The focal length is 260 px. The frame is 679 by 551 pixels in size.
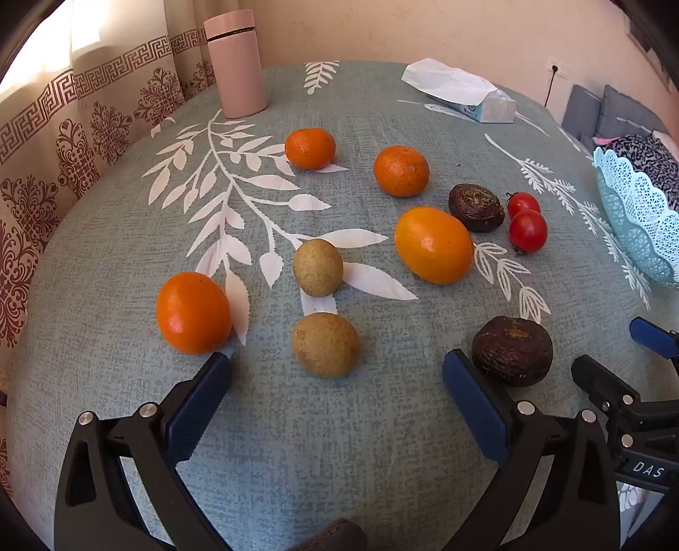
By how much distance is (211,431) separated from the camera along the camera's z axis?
0.09 m

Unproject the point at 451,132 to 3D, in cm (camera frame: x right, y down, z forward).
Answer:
(13.0, -16.8, 24.1)

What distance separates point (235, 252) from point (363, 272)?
7.9cm

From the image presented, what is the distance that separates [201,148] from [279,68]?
1.034 ft

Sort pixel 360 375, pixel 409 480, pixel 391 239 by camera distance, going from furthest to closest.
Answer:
pixel 391 239, pixel 360 375, pixel 409 480

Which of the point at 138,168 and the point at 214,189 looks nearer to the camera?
the point at 214,189

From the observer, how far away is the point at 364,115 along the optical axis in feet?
0.85

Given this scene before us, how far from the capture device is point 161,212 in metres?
0.18

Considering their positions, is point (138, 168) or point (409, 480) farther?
point (138, 168)

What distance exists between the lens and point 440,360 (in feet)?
0.37

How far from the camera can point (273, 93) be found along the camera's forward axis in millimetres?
339

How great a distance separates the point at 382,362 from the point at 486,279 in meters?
0.08

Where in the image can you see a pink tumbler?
(237, 63)

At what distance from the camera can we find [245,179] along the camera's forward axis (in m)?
0.20

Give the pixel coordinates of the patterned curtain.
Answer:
[64,140]

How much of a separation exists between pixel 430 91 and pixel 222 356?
1.249ft

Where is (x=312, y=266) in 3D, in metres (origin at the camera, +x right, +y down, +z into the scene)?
(-0.011, -0.006, 0.120)

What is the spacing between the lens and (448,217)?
0.12m

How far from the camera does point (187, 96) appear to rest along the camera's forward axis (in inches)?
16.87
